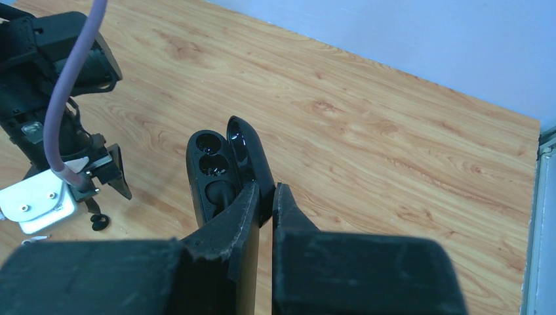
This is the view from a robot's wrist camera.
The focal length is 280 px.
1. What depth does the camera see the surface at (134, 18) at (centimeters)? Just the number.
61.8
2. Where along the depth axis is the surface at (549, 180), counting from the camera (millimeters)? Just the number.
469
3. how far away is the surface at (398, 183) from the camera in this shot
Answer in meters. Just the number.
0.449
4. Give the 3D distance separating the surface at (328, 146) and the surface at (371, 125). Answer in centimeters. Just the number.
9.0
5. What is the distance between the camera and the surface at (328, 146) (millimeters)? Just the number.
478
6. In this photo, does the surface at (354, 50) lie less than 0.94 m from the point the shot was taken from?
Yes.
